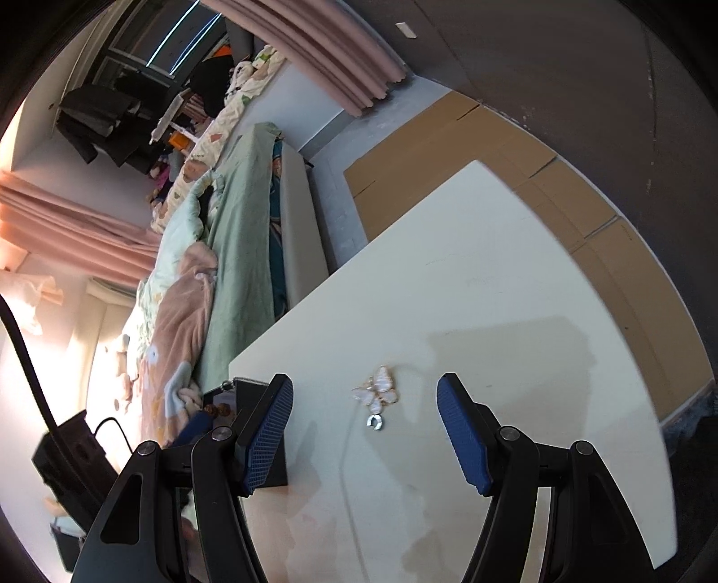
Prompt: Report the depth value at the surface at <327, 416>. (in inches) Round it. Just the number.
Response: 10

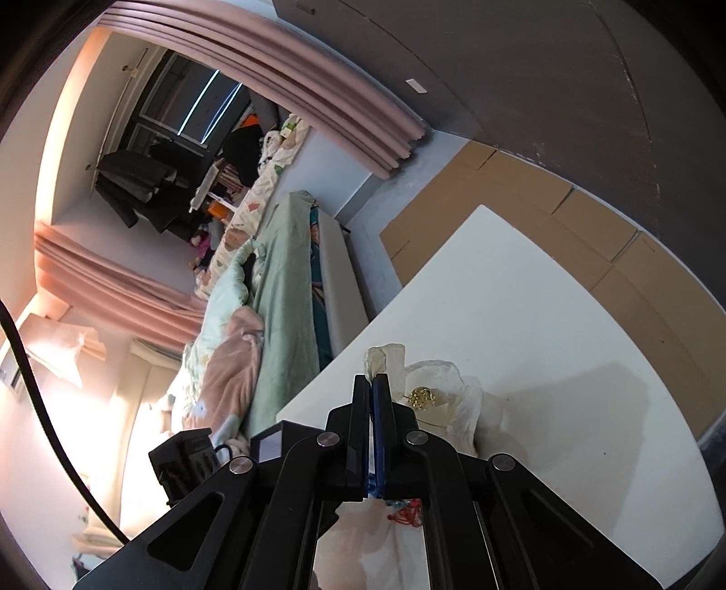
Prompt: Report the depth value at the surface at <306, 128>. (in inches) Round it. Just the number.
Response: 52

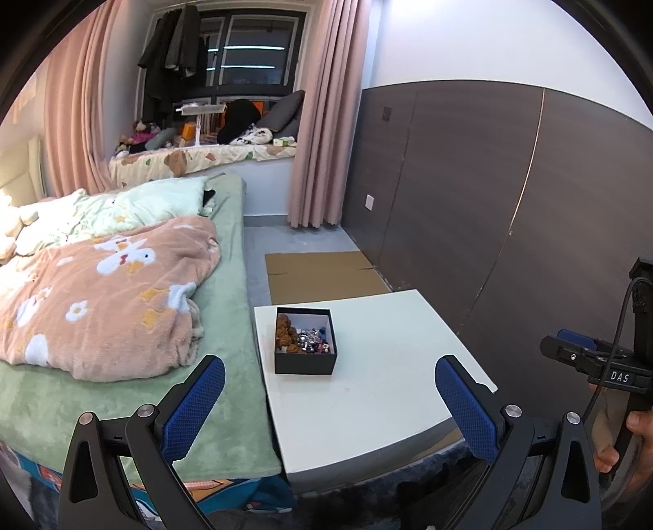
Prompt: Report the depth value at the surface at <370, 174>. (in inches) Round it. Just the number.
Response: 62

